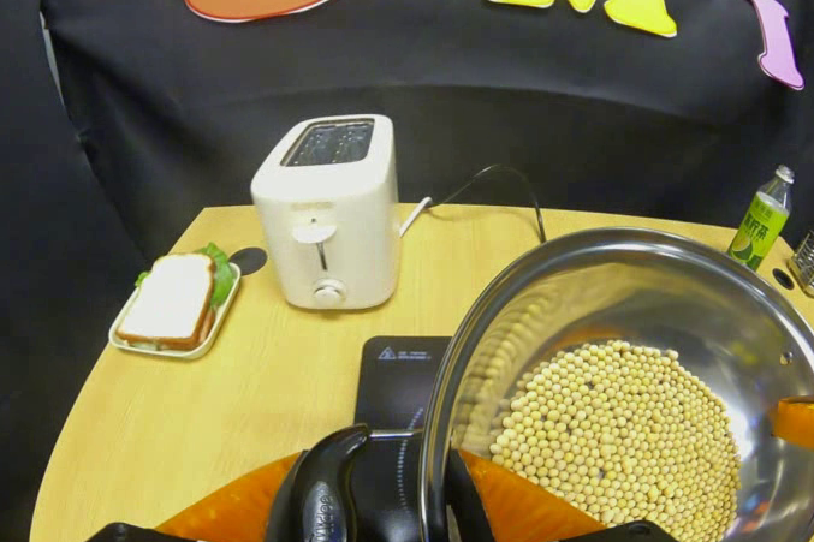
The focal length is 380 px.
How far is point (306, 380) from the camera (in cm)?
32.1
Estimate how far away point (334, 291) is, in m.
0.346
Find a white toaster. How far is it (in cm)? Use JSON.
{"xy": [322, 188], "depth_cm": 28.1}
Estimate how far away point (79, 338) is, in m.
0.494
